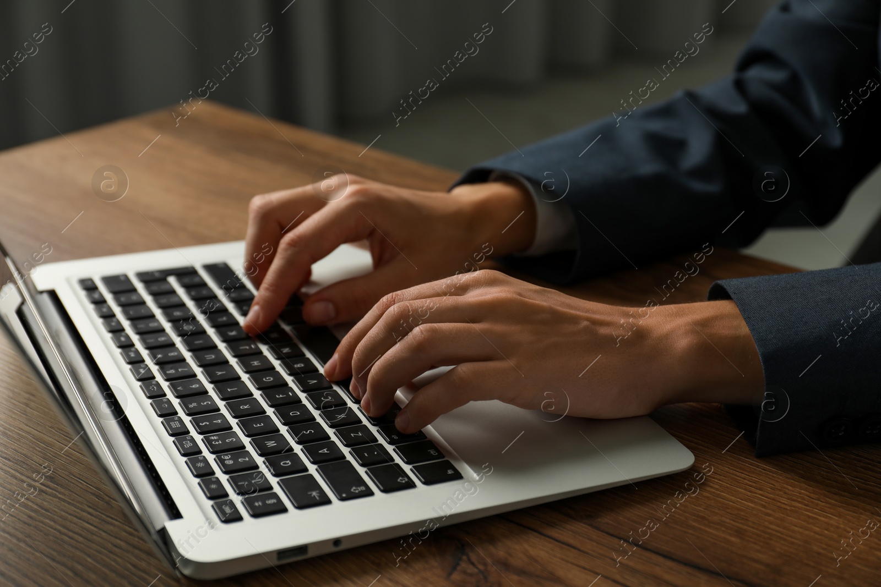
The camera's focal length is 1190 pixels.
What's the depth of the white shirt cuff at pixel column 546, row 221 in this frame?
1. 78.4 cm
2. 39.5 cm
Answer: 1
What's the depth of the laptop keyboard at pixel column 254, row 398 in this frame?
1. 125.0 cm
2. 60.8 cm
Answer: 2
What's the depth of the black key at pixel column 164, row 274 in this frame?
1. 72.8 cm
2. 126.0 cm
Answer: 1
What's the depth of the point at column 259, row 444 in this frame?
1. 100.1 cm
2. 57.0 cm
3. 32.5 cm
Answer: 2
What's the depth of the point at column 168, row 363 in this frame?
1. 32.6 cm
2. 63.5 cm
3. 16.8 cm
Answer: 2
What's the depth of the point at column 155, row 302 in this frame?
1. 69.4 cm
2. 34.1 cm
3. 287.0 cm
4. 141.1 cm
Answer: 1
